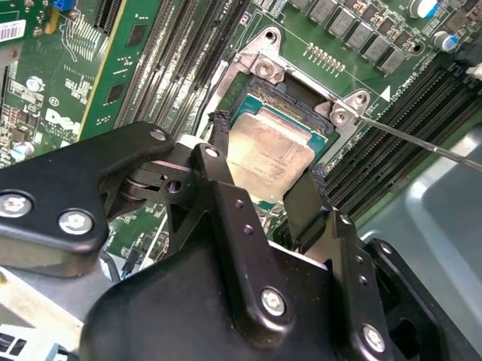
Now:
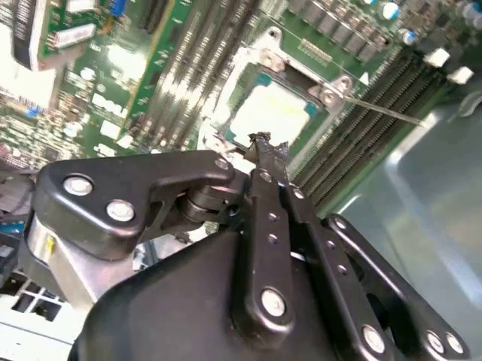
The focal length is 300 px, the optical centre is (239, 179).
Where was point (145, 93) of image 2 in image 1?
[103, 111]
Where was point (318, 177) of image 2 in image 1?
hidden
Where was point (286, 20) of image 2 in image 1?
[288, 18]
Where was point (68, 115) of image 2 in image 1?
[15, 134]
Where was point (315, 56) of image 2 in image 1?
[325, 65]
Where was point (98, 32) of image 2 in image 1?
[34, 31]
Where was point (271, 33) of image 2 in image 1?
[268, 35]
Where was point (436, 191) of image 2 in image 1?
[480, 242]
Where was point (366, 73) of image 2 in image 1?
[389, 87]
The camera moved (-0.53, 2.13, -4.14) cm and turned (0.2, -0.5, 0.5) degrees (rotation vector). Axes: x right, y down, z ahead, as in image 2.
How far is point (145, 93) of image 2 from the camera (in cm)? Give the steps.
Match in image 1: (103, 111)
Lens distortion: small
Without the rotation = (103, 111) rotated by (-0.2, 0.5, -0.5) degrees = (106, 114)
Parallax in x = 106 − 145 = -39 px
Pixels from centre = 106 − 239 = -133 px
Depth = (focal length × move right − pixels from centre × move ahead) ÷ parallax = (300 × (-0.53) − (-133) × (-4.14)) ÷ (-39) = (-159 − 550.62) ÷ (-39) = -709.62 ÷ (-39) = 18.2 cm
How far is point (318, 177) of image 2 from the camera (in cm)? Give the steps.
Match in image 1: hidden, so can't triangulate
Depth by eye ≈ 23.4 cm
